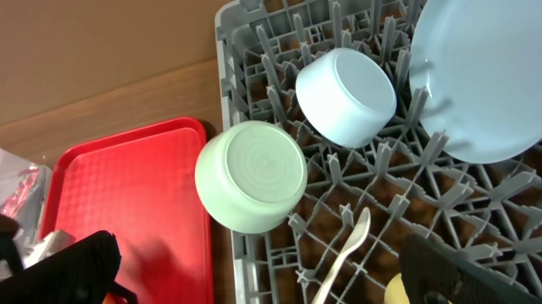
Q1. If I wanted my jaws lined up with the large light blue round plate at (483, 63), how far would I slide sideways?
1: 8.7 inches to the right
2: 8.7 inches to the left
A1. 1

Q2. Gripper frame: the large light blue round plate at (483, 63)'s up/down offset from the tool axis?
A2. 0.6 inches up

Q3. How far ahead of the fingertips is the large light blue round plate at (483, 63), measured along the gripper's pointing direction?
1: 8.9 inches
2: 30.1 inches
3: 55.4 inches
4: 16.4 inches
A3. 1

